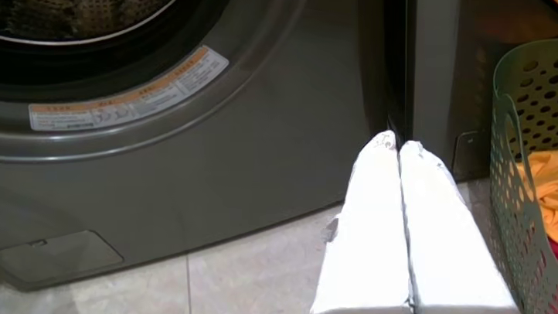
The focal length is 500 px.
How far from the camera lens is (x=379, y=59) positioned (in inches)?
26.01

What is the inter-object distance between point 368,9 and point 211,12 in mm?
176

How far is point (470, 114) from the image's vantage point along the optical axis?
712 millimetres

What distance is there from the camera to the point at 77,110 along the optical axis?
25.16 inches

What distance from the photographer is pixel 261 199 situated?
0.798m

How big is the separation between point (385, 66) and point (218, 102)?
231 mm

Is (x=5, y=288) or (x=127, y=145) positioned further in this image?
(x=5, y=288)

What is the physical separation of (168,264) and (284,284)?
202 millimetres

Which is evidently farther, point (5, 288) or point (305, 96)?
point (5, 288)

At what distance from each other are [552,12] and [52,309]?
33.83 inches

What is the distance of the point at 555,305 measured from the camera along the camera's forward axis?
0.486 m

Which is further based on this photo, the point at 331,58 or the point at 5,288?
the point at 5,288

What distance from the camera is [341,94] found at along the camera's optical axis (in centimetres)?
67.1

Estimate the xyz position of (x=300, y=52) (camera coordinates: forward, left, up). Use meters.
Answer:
(0.600, -0.025, 0.121)

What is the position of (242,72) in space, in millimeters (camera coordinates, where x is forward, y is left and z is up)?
(619, 42, 100)

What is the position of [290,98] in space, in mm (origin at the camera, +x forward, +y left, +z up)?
(652, -15, 74)

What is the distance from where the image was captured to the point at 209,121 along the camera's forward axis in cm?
64.6

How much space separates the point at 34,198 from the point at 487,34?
60.6cm

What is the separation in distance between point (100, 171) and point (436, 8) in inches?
18.02

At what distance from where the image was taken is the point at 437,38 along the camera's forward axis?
61.1 cm

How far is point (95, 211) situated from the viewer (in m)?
0.734
